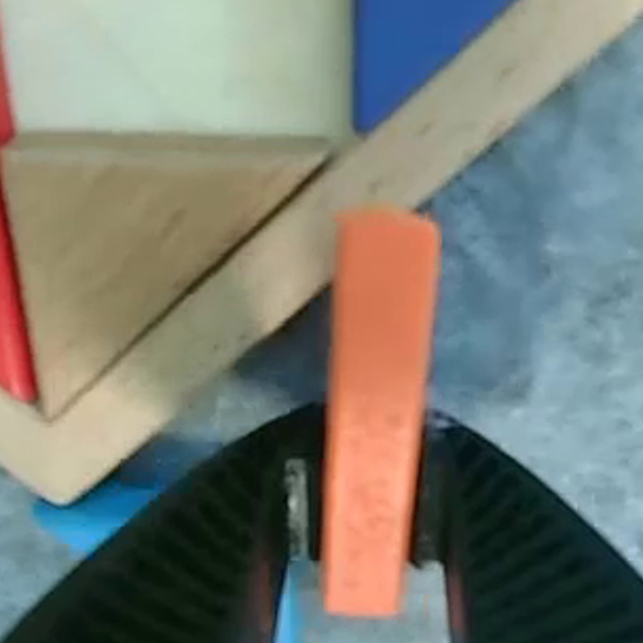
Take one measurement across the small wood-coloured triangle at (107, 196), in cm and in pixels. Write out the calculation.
Real size ≈ 2.2 cm
Endpoints: (47, 134), (191, 283)
Apparent size = √((191 - 47)² + (283 - 134)²) = 207 px
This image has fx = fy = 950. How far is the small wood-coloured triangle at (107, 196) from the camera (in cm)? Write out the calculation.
Distance = focal length × real size / apparent size = 950 × 2.2 / 207 = 10.1 cm
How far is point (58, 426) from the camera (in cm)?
11.6
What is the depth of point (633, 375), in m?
0.121
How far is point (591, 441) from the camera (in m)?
0.125
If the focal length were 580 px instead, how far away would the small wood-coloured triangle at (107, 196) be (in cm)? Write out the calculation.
Distance = focal length × real size / apparent size = 580 × 2.2 / 207 = 6.2 cm
